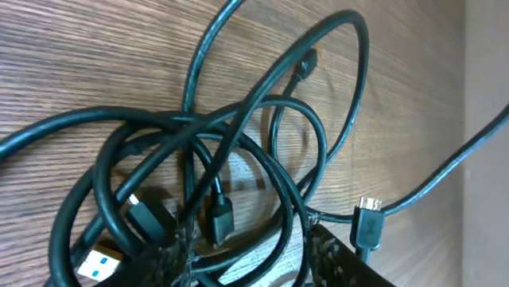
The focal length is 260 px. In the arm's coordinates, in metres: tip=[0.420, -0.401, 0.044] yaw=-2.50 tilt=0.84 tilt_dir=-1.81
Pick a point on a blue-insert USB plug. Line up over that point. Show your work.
Blue-insert USB plug: at (96, 265)
Where the gripper would land: (186, 210)
Offset right in the image ≈ -0.042 m
Offset up in the image ≈ -0.015 m
Image right, in the arm's axes = (cos(yaw), sin(yaw)) = (cos(-2.50), sin(-2.50)) = (-0.801, -0.598)
Image up, in the arm's axes = (-sin(yaw), cos(yaw)) = (0.598, -0.801)
Move = offset right * image right + offset up * image up = -0.042 * (-0.801, -0.598) + (-0.015) * (0.598, -0.801) = (0.025, 0.037) m
Goal = tip + move = (0.420, -0.401) + (0.025, 0.037) = (0.445, -0.364) m
Length of the move = sqrt(0.025^2 + 0.037^2) = 0.045 m
Lined up already (within 0.02 m)? 0.045 >= 0.02, so no
